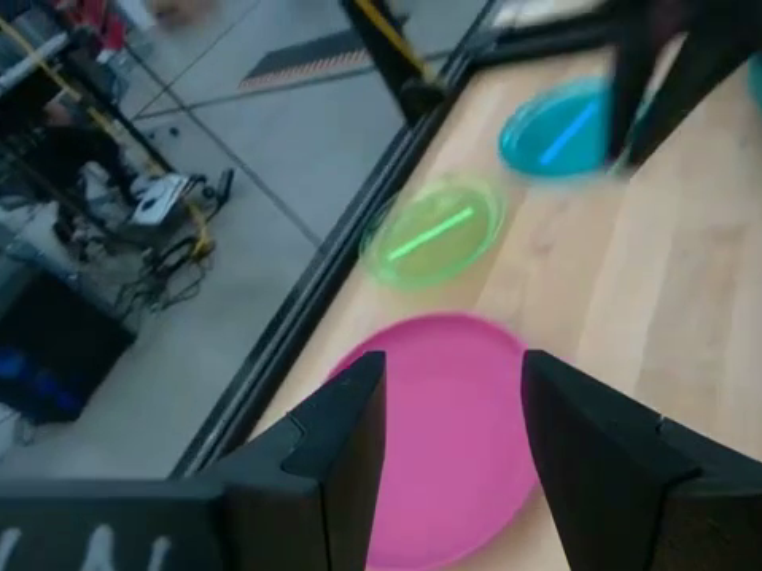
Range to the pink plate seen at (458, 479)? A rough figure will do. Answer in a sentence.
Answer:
The distance from the camera to the pink plate seen at (458, 479) is 35cm.
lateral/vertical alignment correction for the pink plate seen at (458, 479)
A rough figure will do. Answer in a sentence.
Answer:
Aligning the claw with the pink plate seen at (458, 479) in the gripper frame takes 3cm to the right and 18cm down.
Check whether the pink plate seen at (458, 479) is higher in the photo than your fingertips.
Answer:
No.
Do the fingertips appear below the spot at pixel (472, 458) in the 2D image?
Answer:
No.
